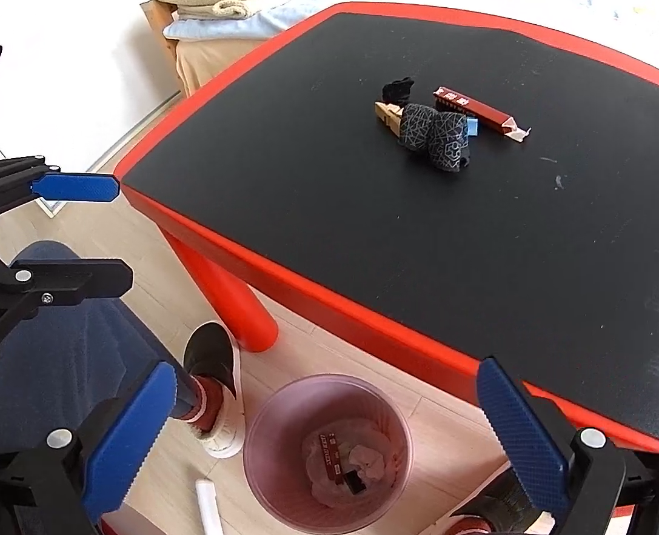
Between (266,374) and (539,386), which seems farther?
(266,374)

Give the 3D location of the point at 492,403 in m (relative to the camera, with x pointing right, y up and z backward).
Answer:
(0.048, -0.041, -0.098)

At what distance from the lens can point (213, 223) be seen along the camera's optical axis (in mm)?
280

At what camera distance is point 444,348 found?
19.2 centimetres

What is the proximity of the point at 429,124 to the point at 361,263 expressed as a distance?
0.382 ft

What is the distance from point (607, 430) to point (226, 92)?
484 mm

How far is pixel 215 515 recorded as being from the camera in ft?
1.743

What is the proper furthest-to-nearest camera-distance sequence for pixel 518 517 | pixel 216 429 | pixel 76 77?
pixel 76 77
pixel 216 429
pixel 518 517

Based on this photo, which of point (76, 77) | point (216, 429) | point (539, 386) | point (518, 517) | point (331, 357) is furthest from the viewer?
point (76, 77)

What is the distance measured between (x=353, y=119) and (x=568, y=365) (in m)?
0.268

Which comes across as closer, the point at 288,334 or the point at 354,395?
the point at 354,395

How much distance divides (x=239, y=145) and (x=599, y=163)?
32.5cm

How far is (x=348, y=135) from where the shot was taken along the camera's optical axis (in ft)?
1.021

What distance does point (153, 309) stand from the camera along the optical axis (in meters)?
0.845

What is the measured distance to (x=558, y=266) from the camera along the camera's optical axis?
20.4cm

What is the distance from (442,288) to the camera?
0.213 m

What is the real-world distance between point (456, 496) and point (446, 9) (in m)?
0.787

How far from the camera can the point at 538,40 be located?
1.231 ft

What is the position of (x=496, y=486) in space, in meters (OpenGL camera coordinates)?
(0.259, -0.341, -0.465)

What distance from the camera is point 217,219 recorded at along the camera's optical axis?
0.924ft

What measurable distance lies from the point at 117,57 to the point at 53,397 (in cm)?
146.3

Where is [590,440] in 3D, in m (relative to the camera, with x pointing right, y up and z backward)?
(0.060, -0.040, -0.063)

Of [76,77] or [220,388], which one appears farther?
[76,77]
